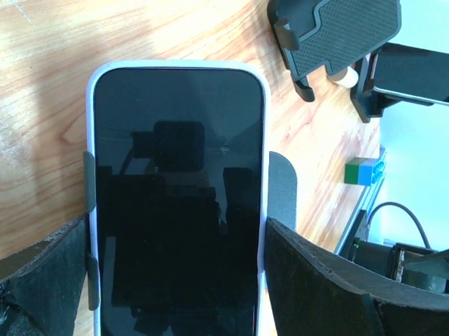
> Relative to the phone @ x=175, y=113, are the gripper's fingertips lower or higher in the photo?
Lower.
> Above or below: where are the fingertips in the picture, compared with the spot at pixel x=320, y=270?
Above.
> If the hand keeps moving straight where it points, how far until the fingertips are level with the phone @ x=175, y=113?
26 millimetres.
